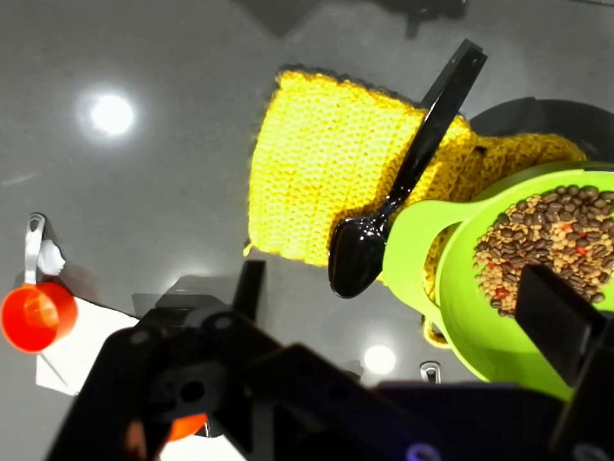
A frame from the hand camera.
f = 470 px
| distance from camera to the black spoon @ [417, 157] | 385 millimeters |
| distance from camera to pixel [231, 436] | 109 millimeters |
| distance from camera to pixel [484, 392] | 95 millimeters |
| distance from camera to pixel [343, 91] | 385 millimeters |
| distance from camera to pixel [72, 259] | 527 millimeters |
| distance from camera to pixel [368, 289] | 467 millimeters |
